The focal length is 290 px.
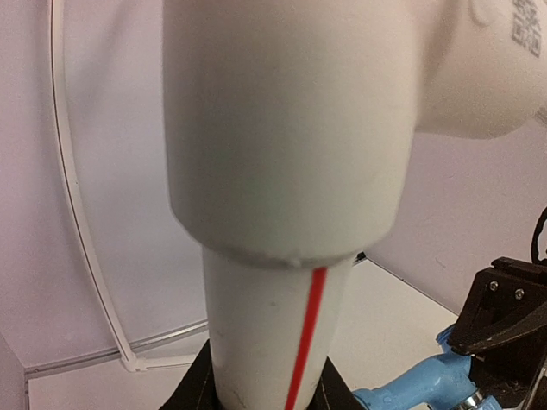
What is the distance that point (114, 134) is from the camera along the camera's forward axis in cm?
45.9

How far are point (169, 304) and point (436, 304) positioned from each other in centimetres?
77.5

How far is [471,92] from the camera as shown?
48 mm

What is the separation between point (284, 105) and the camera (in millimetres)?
37

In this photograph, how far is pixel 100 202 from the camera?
48.6 centimetres

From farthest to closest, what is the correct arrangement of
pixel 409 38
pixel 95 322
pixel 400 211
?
pixel 400 211 > pixel 95 322 > pixel 409 38

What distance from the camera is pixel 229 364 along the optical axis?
58 millimetres

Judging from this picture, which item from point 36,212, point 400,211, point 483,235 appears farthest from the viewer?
point 400,211

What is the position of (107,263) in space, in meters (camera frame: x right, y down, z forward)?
(-0.342, 0.123, 0.533)

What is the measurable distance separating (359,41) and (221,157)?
0.084 feet

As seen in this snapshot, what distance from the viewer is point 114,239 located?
1.728 feet

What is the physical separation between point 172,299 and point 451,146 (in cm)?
84.5

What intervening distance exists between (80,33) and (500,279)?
0.61 metres

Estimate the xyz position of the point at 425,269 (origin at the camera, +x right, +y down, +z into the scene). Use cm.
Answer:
(49.7, 21.2, 85.7)

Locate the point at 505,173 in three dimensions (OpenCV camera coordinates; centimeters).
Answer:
(59.6, -7.8, 59.1)

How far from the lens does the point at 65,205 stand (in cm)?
44.6

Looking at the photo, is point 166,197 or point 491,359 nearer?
point 491,359

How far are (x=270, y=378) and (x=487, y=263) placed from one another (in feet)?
2.86

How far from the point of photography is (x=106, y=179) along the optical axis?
0.48m

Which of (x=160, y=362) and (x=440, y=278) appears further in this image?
(x=440, y=278)

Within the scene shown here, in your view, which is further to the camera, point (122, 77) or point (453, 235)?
point (453, 235)

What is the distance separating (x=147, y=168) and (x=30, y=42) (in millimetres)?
325

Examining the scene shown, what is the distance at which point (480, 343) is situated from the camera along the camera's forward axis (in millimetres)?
119
